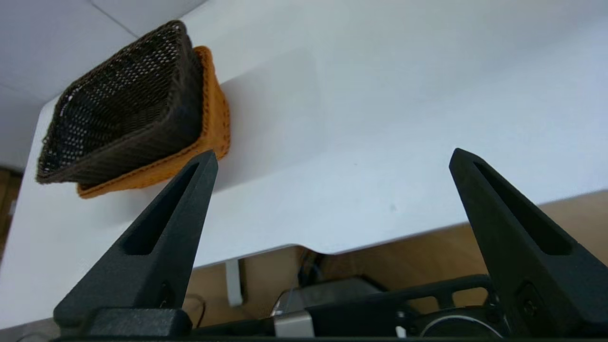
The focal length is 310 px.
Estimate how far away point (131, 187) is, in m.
0.551
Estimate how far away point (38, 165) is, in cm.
48.5
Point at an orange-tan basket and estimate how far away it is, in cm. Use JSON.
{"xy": [163, 169], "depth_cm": 47.1}
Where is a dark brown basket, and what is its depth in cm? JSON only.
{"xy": [127, 119], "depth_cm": 62.6}
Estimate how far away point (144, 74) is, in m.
0.547
